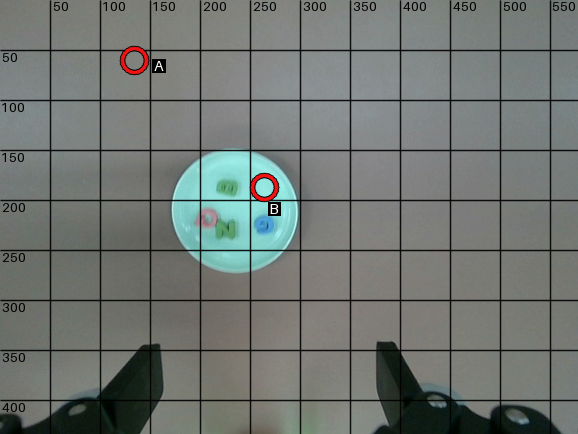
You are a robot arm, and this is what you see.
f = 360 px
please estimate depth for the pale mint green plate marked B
58.9 centimeters.

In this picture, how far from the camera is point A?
54.0 centimeters.

